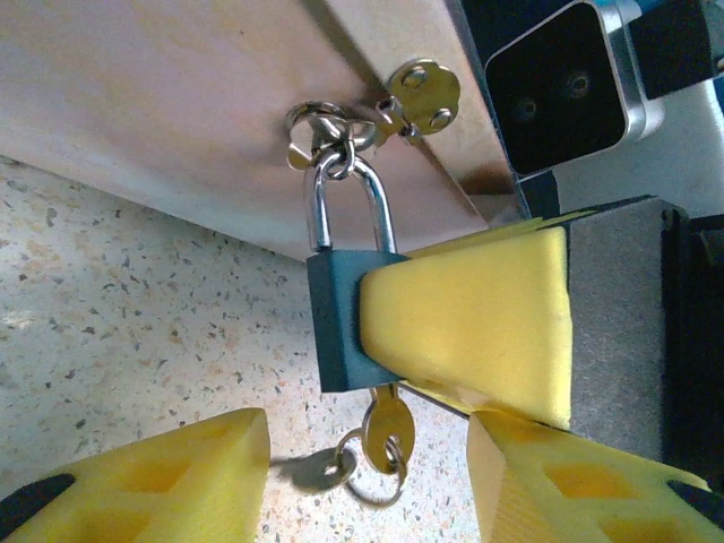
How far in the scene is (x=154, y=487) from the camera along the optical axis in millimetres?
70

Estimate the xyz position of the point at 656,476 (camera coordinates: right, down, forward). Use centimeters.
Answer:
(4.4, 3.0, 6.4)

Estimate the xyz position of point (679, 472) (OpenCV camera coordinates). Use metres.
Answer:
(0.048, 0.031, 0.066)

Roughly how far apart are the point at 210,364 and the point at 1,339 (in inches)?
2.06

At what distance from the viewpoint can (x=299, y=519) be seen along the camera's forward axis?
0.141 meters

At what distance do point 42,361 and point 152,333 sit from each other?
0.089 ft

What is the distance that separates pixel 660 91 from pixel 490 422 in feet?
0.333

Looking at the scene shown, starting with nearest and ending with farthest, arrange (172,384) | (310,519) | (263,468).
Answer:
(263,468), (172,384), (310,519)

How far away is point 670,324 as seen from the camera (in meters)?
0.097

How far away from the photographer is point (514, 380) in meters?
0.070

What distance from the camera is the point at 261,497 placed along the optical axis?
3.62 inches

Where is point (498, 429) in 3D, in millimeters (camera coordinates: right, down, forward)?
(25, 29, 80)

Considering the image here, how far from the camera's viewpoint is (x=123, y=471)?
6.8cm

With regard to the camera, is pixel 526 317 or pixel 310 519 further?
pixel 310 519

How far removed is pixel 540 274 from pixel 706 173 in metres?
0.089

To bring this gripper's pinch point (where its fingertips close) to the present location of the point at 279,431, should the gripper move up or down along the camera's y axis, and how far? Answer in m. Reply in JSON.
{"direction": "down", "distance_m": 0.019}

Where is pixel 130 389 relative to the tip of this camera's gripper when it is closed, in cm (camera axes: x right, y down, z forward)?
(-5.9, -0.4, 1.6)

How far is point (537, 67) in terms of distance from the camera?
13.0cm

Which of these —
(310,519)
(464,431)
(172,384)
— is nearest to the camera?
(172,384)

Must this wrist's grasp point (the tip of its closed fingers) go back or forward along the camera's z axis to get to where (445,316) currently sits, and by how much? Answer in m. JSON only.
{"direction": "back", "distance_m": 0.021}

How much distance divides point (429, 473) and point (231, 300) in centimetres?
13.8

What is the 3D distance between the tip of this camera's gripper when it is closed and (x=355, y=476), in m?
0.090

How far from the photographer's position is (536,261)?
0.071m

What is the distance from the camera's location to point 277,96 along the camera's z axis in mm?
78

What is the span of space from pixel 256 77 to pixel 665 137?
117mm

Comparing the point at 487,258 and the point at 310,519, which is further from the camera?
the point at 310,519

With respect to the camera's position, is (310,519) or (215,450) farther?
(310,519)
